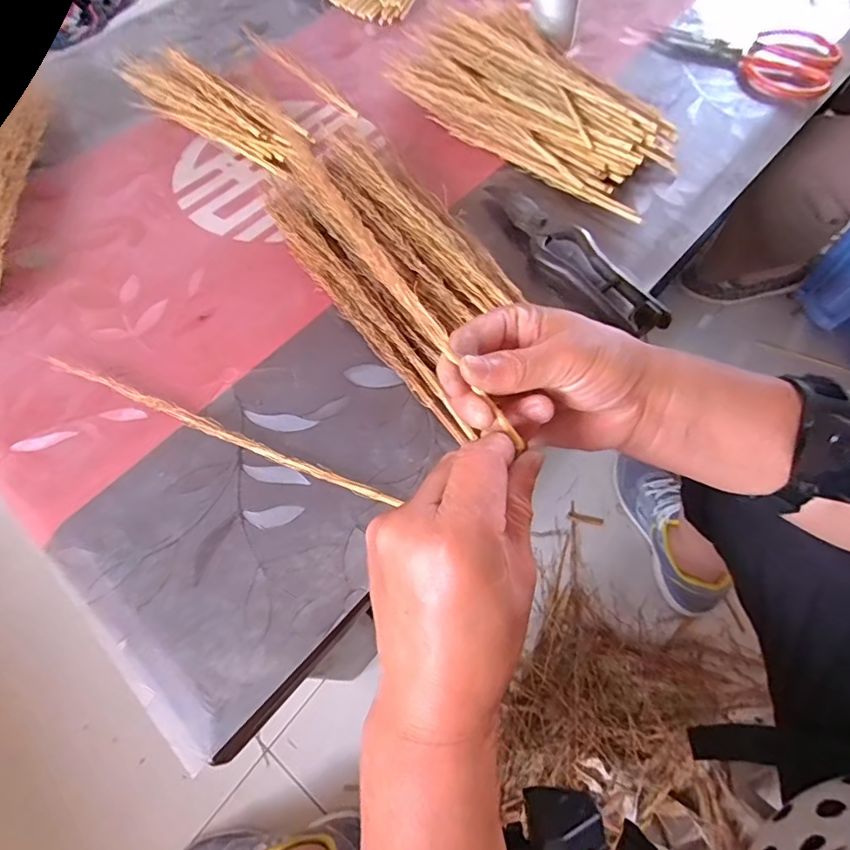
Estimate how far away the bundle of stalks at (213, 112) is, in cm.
49.9
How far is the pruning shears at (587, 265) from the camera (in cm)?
40.9
